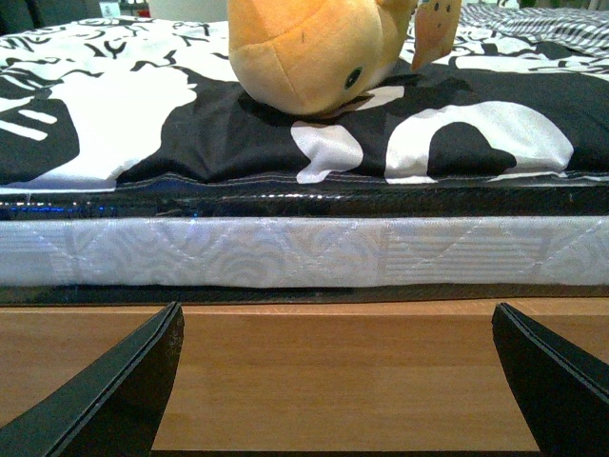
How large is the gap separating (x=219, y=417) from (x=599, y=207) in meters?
0.30

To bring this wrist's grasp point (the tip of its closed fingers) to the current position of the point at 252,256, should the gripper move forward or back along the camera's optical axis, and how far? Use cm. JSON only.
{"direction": "forward", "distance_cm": 14.4}

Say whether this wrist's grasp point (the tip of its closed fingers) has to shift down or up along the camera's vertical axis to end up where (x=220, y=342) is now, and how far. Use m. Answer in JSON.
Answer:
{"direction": "down", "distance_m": 0.052}

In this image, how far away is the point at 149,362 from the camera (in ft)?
0.27

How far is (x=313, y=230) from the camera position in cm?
23.3

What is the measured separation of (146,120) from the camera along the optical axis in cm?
26.1

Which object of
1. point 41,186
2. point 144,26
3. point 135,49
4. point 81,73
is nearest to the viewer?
point 41,186

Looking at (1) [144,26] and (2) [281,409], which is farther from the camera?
(1) [144,26]

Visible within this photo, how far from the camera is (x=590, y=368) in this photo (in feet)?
0.24

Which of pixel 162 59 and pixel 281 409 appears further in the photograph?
pixel 162 59

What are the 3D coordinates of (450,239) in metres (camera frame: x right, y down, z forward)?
(0.092, 0.005, 0.238)

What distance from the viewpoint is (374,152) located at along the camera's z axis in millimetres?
238

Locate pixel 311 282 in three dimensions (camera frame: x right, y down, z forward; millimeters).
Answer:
(5, 34, 254)

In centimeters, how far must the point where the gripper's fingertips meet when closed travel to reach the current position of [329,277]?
15.3

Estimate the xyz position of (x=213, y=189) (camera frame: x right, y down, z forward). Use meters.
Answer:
(-0.056, -0.026, 0.233)

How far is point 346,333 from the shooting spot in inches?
10.00

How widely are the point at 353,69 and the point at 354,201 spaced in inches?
3.21

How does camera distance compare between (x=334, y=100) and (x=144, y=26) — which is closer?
(x=334, y=100)

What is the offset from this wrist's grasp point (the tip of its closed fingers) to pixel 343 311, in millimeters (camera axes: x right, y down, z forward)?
(18, 30, 149)

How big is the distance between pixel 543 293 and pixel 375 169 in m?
0.15

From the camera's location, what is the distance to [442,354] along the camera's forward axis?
25.9 centimetres

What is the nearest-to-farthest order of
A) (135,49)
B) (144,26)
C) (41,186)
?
(41,186) < (135,49) < (144,26)

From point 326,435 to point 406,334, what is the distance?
0.401 ft

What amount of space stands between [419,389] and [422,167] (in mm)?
162

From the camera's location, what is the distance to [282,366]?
26.8 cm

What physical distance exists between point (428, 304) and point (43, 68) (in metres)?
0.47

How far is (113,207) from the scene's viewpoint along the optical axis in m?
0.23
